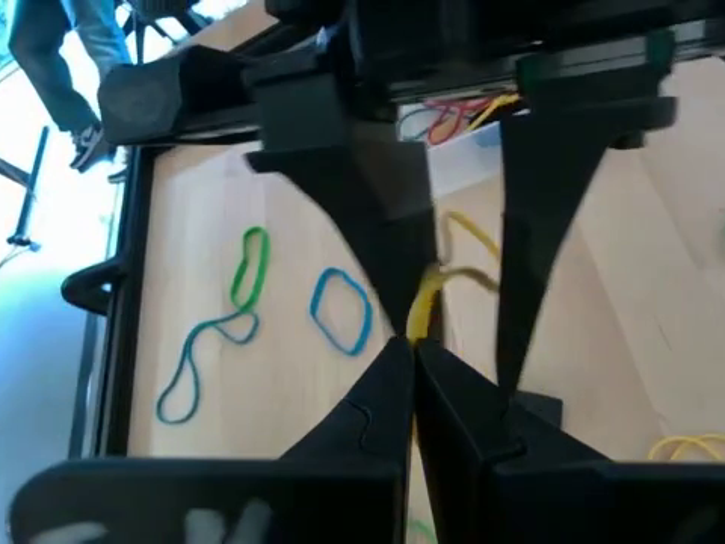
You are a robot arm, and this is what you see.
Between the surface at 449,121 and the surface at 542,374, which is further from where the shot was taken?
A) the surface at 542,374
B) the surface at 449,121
B
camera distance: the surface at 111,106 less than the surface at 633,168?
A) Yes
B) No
A
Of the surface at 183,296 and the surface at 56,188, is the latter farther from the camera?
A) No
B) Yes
B
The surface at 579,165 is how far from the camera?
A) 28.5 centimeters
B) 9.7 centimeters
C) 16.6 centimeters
B
